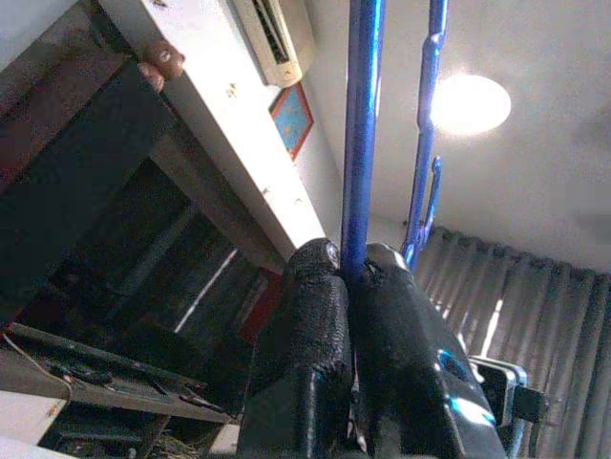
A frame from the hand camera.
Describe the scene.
The view is tilted and looks up into a room with a pale ceiling, a bright round light and a grey curtain. Black gripper fingers are in the foreground with a blue rod between them, and more blue rods show behind. On the left are a white beam and dark, shadowy structures.

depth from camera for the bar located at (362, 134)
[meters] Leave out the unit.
0.073

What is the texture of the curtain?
The grey curtain hangs in vertical folds.

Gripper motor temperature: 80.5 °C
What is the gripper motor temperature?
80.5 °C

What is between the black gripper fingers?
A shiny blue rod.

